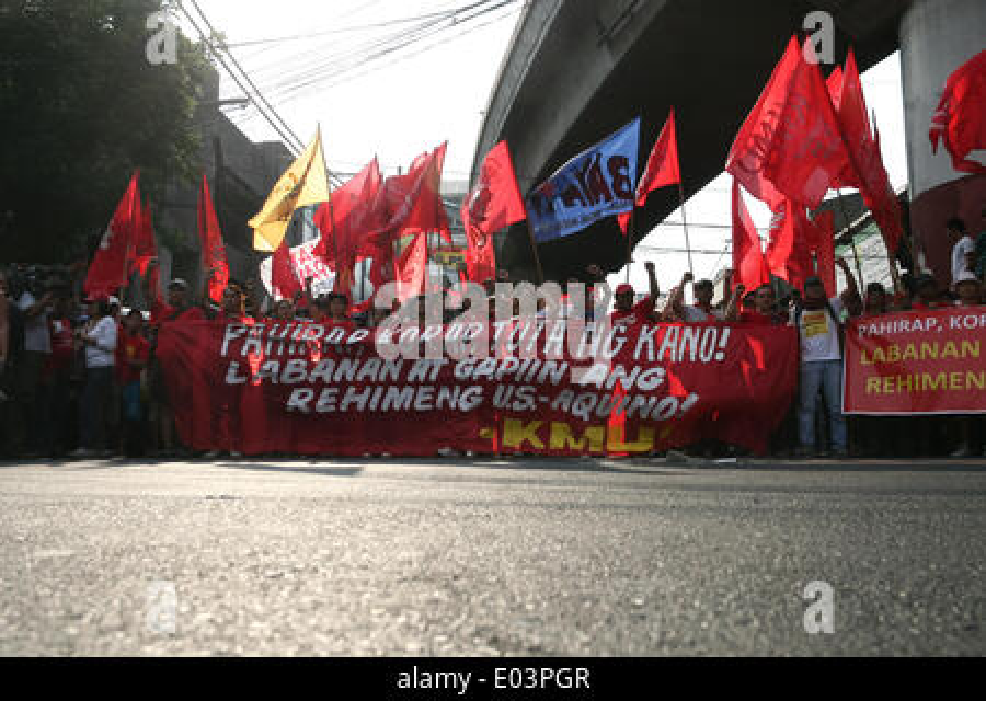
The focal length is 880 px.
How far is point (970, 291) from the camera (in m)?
8.254
